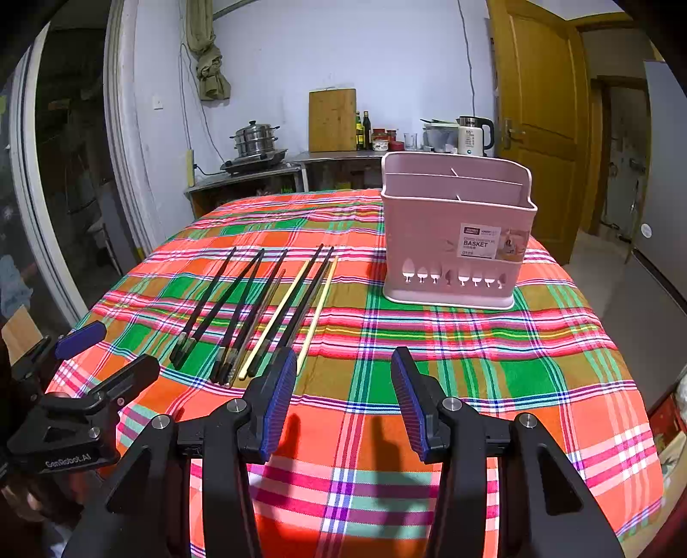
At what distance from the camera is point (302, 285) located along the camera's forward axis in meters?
0.305

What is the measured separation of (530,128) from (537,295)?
150.5 centimetres

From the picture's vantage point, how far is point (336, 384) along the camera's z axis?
18.9cm

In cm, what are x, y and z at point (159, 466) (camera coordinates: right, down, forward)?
(-4.9, 4.8, 4.6)

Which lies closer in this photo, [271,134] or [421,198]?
[421,198]

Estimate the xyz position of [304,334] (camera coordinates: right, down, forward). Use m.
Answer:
(-0.033, 0.042, 0.239)

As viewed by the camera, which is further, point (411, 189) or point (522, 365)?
point (411, 189)

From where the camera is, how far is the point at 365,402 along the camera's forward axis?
172 millimetres

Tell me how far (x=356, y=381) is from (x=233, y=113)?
76.50 inches

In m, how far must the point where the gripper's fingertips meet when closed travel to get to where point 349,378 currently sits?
0.071

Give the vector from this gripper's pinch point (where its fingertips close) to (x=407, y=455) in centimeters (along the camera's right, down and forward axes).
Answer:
(3.9, 6.4, 0.3)

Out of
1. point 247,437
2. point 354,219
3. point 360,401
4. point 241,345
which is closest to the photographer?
point 247,437

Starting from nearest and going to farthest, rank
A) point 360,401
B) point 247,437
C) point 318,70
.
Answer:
point 247,437 < point 360,401 < point 318,70

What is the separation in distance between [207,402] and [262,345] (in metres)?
0.073

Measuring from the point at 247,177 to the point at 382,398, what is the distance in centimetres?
135.2

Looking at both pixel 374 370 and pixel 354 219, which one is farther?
pixel 354 219

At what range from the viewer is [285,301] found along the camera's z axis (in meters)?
0.280

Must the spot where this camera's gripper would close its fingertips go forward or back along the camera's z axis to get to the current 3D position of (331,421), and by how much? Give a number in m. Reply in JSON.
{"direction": "forward", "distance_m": 0.030}

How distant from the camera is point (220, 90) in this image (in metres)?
1.278

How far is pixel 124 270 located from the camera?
166.3 cm

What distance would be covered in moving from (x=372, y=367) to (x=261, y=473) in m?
0.116

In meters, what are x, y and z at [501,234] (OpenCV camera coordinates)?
(0.140, -0.047, 0.197)

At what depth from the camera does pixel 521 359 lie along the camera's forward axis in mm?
180

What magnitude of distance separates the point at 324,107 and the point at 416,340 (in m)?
1.672

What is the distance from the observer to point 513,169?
220 mm

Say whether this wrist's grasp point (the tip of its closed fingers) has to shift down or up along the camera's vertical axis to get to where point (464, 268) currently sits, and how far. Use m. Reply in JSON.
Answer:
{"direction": "up", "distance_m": 0.055}

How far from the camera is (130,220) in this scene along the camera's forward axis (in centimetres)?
109.6
